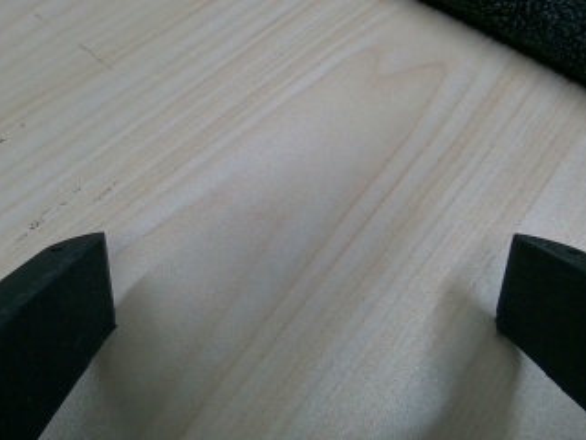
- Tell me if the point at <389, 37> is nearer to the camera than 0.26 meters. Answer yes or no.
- yes
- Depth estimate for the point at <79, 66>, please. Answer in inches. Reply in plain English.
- The point at <79, 66> is at a depth of 5.2 inches.
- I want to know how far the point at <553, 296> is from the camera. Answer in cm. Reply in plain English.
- The distance from the camera to the point at <553, 296> is 7.5 centimeters.
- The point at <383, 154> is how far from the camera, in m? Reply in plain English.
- Along the camera's viewing axis, the point at <383, 154> is 0.121 meters out.
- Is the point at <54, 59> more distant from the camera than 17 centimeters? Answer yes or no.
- no
